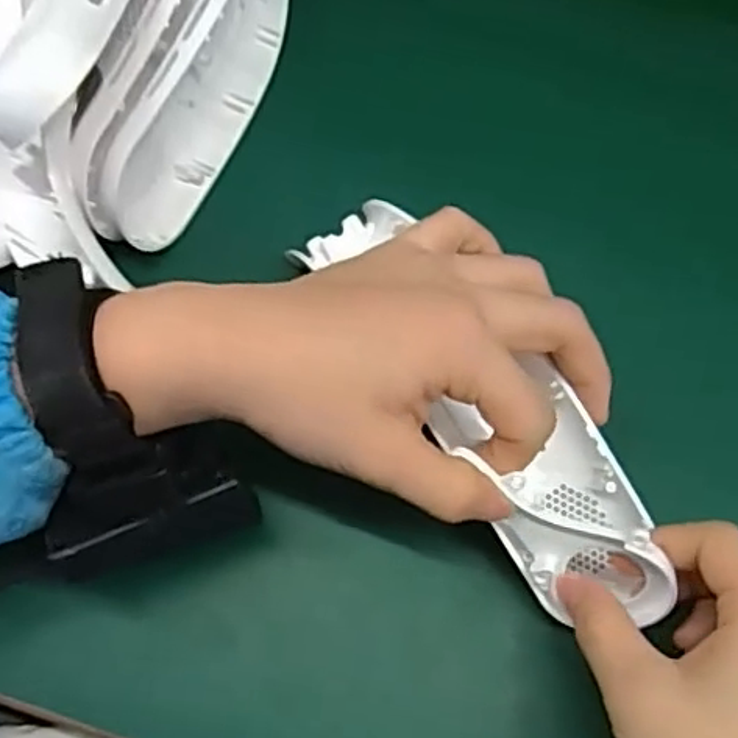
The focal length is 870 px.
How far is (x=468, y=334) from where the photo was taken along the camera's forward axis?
277 mm

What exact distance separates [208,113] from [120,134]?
5.9 centimetres

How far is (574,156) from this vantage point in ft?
1.477

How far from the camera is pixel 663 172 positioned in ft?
1.425

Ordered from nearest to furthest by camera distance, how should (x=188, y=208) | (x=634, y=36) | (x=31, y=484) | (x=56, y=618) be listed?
(x=31, y=484), (x=56, y=618), (x=188, y=208), (x=634, y=36)

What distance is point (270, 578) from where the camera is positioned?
339 mm

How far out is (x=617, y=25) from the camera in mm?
453

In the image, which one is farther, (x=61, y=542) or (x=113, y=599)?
(x=113, y=599)

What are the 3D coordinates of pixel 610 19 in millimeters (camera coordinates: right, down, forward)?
(121, -169, 455)

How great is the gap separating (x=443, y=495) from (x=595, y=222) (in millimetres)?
213

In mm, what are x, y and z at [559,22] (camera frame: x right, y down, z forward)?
(96, -169, 459)

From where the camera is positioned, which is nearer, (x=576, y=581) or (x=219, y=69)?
(x=576, y=581)

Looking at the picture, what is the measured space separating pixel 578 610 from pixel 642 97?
27.0cm

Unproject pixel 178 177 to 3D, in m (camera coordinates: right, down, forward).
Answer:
(-0.082, -0.080, 0.400)

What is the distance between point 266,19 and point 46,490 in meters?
0.251

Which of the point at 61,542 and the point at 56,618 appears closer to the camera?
the point at 61,542

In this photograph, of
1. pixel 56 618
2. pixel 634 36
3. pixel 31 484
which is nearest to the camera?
pixel 31 484

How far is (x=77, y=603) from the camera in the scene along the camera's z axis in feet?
1.100

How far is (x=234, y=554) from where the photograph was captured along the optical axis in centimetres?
34.1

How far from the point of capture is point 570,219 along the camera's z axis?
44.1 centimetres

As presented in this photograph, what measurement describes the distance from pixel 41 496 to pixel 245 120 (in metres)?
0.203

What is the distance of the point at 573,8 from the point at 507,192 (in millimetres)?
96

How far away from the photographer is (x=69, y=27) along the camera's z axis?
0.332 meters
